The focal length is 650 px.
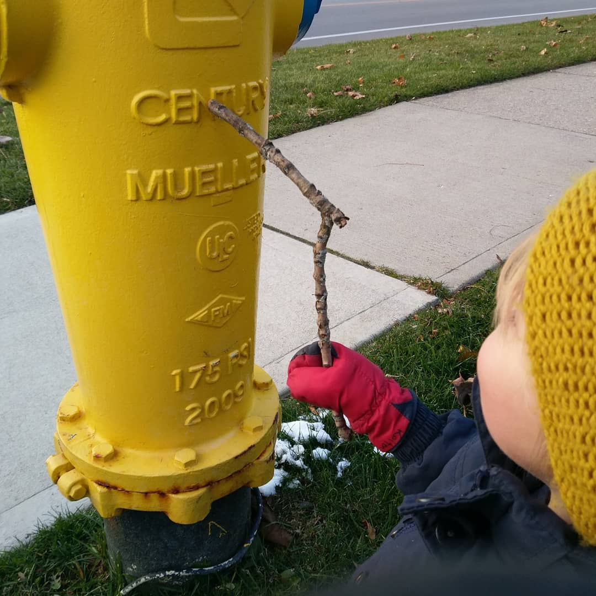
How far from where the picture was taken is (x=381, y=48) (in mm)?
8414

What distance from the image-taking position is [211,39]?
111 centimetres

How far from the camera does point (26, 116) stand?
1173 mm

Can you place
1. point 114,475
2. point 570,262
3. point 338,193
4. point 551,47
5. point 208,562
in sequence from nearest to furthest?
point 570,262 → point 114,475 → point 208,562 → point 338,193 → point 551,47

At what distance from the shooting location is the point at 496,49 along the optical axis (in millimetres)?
7855

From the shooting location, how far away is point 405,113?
537cm

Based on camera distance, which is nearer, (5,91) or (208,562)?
(5,91)

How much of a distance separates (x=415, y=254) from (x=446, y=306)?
1.60 ft

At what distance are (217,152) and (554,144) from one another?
4.21 m

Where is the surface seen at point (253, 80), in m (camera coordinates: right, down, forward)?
(-0.08, -0.41, 1.22)

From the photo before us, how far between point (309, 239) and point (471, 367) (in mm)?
1216

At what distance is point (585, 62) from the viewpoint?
751cm

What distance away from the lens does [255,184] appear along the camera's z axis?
1319mm

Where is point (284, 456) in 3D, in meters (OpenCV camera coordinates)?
(-0.05, 0.54, 2.22)

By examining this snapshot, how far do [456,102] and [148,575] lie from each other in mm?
5020

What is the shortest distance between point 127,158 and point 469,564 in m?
0.86

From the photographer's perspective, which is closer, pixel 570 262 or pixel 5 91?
pixel 570 262

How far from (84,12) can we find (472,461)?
1167mm

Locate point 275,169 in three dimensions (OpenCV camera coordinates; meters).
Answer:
(-0.15, -0.86, 4.38)

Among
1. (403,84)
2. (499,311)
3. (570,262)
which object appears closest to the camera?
(570,262)

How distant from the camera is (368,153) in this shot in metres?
4.53

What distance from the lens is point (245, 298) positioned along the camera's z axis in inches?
55.6

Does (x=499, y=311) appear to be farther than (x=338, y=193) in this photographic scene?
No
